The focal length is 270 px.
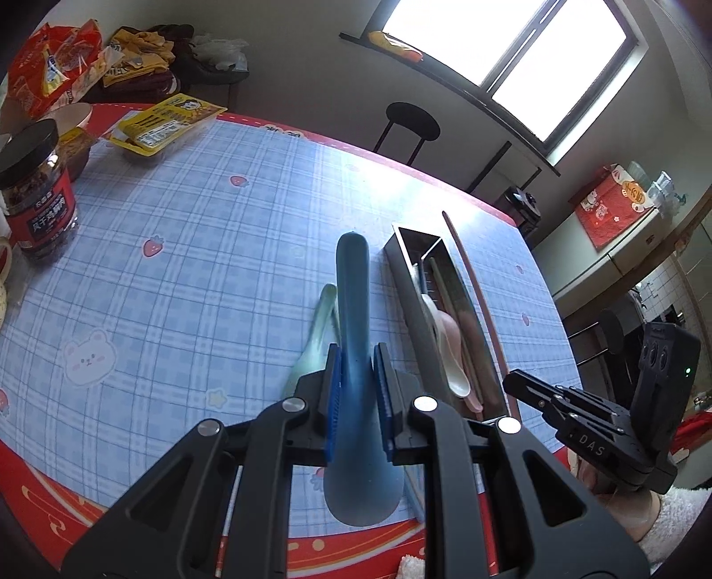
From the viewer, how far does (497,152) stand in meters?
1.288

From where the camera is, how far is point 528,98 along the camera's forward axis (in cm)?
109.6

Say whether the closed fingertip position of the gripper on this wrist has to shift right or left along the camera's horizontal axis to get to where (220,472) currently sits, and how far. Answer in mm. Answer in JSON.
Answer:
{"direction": "left", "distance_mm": 37}

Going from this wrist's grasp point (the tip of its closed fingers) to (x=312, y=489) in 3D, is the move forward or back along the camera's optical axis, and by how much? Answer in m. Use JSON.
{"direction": "forward", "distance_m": 0.056}

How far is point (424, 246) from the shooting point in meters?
0.411

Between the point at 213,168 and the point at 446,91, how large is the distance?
117.1cm

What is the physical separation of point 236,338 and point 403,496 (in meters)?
0.226

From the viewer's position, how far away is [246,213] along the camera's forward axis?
0.320 meters

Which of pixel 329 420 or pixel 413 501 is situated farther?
pixel 413 501

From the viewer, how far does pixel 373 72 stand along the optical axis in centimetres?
91.9

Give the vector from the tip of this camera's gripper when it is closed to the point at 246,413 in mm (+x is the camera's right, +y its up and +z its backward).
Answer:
(-93, -73, -72)

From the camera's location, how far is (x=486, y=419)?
11.31 inches

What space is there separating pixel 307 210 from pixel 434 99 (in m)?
1.112

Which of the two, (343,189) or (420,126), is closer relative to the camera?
(343,189)

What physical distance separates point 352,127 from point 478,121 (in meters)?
0.659

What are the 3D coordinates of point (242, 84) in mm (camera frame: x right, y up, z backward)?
(-488, 866, -870)

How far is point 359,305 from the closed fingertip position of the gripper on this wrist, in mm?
25

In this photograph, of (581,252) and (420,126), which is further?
(581,252)

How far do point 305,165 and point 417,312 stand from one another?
0.308 metres

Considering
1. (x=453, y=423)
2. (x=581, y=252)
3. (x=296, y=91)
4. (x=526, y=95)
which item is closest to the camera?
(x=453, y=423)

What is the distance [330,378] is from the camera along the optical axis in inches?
3.76

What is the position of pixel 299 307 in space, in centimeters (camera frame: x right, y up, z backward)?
(-5.9, -2.3, -28.2)

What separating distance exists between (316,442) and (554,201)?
2211 millimetres

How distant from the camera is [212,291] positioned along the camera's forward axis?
24.8cm

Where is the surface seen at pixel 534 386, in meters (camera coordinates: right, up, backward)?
(0.137, -0.077, -0.168)

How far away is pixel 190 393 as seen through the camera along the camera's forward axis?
189mm

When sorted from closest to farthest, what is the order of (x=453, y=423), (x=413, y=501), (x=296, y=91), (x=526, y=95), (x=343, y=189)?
1. (x=453, y=423)
2. (x=413, y=501)
3. (x=343, y=189)
4. (x=296, y=91)
5. (x=526, y=95)
